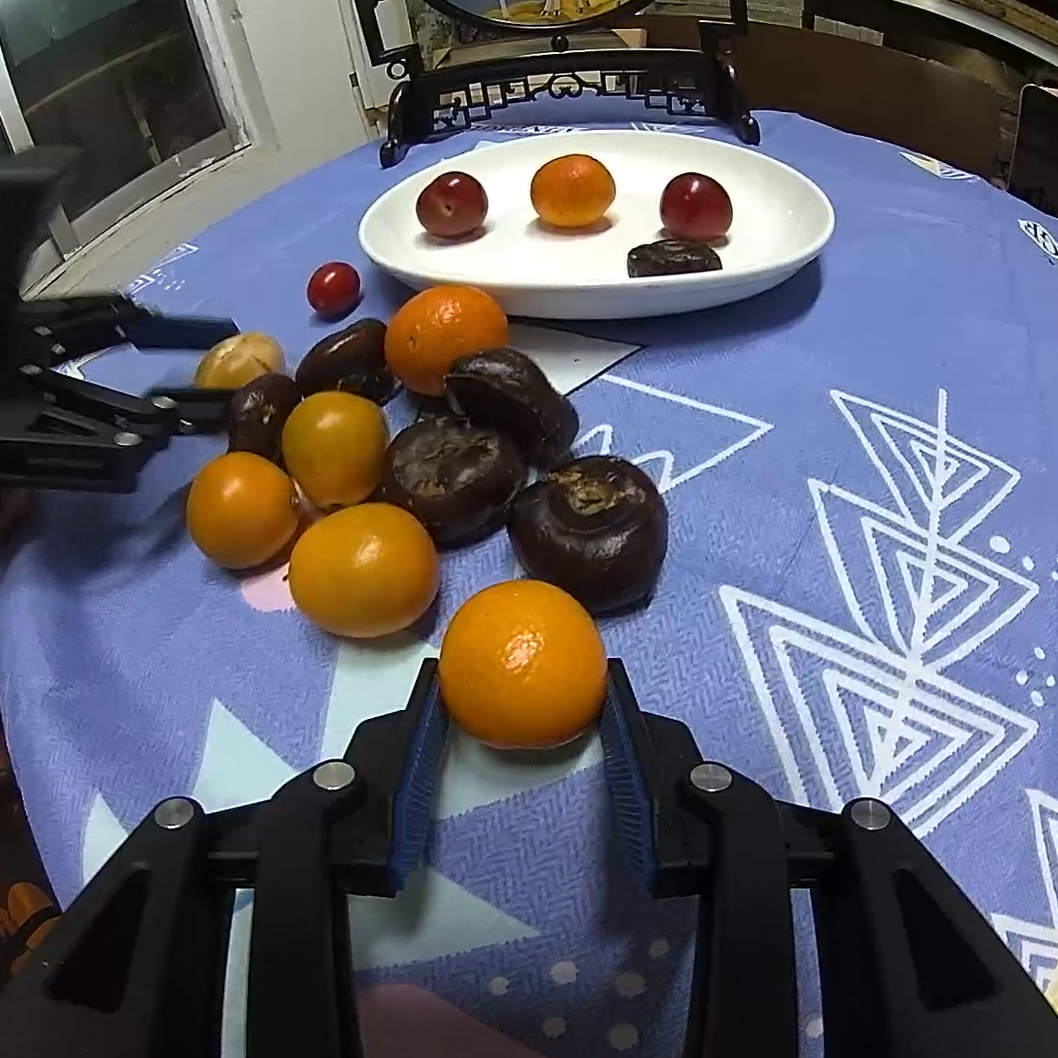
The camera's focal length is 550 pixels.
**Wider than 0.6 in? I mean the tangerine. Reply YES or NO.**
YES

**Which one is more distant from the lens: the tangerine or the white plate?**
The white plate

